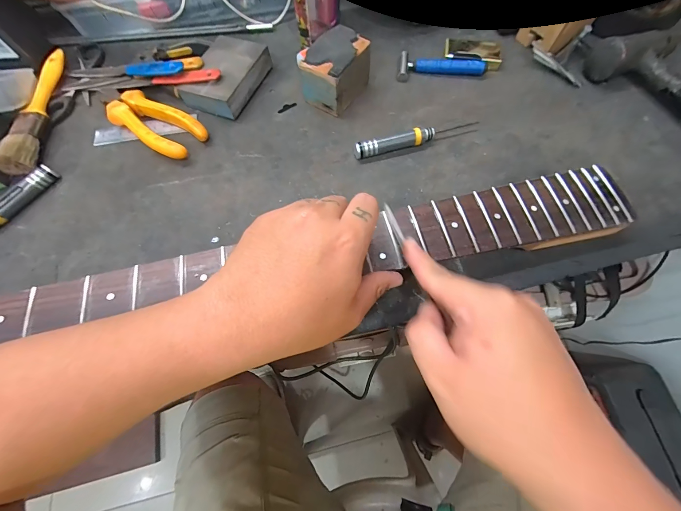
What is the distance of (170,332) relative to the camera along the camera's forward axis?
0.575 ft

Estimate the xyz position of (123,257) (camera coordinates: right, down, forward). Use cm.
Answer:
(-21.2, 0.2, 28.6)

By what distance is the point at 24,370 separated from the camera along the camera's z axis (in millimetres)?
170

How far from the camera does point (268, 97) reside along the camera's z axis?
361mm

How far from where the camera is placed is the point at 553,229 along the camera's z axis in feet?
0.850

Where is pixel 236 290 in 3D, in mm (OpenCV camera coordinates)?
(-66, 22, 185)

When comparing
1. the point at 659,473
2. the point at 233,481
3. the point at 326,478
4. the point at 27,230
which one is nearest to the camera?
the point at 27,230

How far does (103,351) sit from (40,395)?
0.035m

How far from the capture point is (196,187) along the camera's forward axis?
0.315 meters

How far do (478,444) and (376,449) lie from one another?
2.765 ft

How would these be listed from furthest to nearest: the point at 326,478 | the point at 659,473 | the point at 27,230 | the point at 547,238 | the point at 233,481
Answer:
the point at 326,478, the point at 659,473, the point at 233,481, the point at 27,230, the point at 547,238

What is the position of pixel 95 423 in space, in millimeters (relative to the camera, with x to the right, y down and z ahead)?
(-148, 101, 176)

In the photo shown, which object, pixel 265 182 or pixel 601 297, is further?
pixel 601 297

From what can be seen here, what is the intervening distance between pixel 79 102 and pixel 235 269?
36.3 cm

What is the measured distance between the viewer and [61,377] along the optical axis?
16.6 cm

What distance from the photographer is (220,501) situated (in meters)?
0.356

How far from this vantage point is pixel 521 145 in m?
0.329

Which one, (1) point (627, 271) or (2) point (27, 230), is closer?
(2) point (27, 230)

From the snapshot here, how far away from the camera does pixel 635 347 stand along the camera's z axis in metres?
0.745

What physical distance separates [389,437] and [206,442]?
63.7cm

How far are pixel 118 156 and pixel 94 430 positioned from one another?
0.952ft

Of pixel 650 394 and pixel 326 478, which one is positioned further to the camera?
pixel 326 478

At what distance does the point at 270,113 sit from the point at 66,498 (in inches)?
47.88
